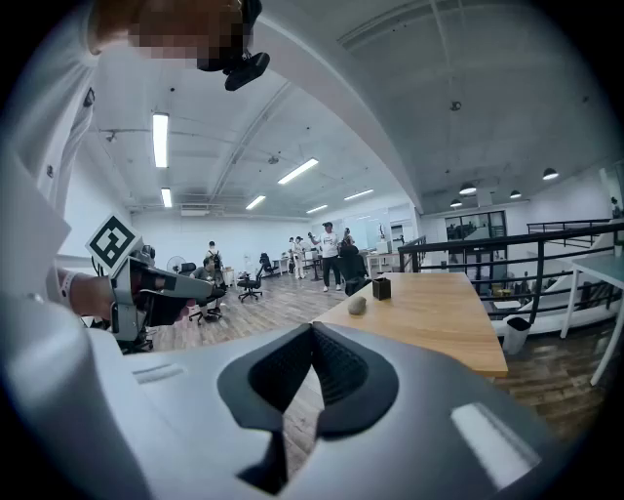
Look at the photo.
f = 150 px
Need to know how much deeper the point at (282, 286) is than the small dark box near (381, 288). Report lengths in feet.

About 11.9 feet

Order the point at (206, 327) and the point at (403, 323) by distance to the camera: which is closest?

The point at (403, 323)

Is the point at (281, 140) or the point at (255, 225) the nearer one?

The point at (281, 140)

